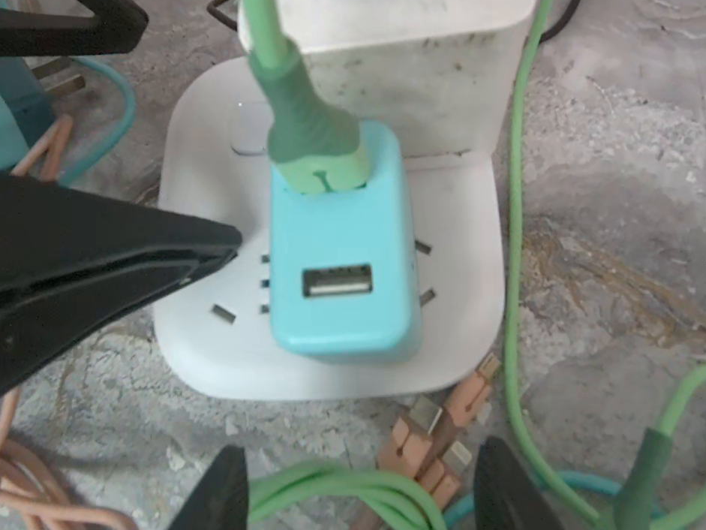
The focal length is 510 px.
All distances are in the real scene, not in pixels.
Query: How far off is the spot at column 415, row 507 from the spot at column 236, row 507? Reply in plain English.
Result: The segment joining the spot at column 236, row 507 and the spot at column 415, row 507 has a length of 6.7 centimetres.
Query: Tell me the distance from the camera to the spot at column 614, row 182. Reply in plain English.
Result: The camera depth at the spot at column 614, row 182 is 16.1 centimetres.
Query: What's the camera's distance to the spot at column 522, row 386? Reply in plain English.
Result: In camera coordinates, the spot at column 522, row 386 has a depth of 15.6 centimetres.
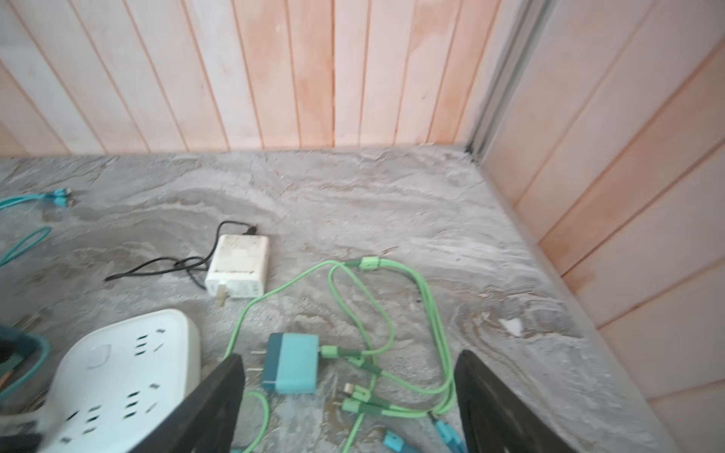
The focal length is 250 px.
Query: How far off is the spot at column 633, row 77 from the spot at column 241, row 36? Reply in plain English.
Result: The segment joining the spot at column 241, row 36 and the spot at column 633, row 77 has a length of 48.5 centimetres.
Query: Tell me the distance from the camera to the spot at column 470, row 174. Reply in plain English.
Result: The camera depth at the spot at column 470, row 174 is 42.2 centimetres.
Query: What's the camera's distance to the spot at column 633, row 77? Reply in plain English.
Result: In camera coordinates, the spot at column 633, row 77 has a depth of 27.1 centimetres.
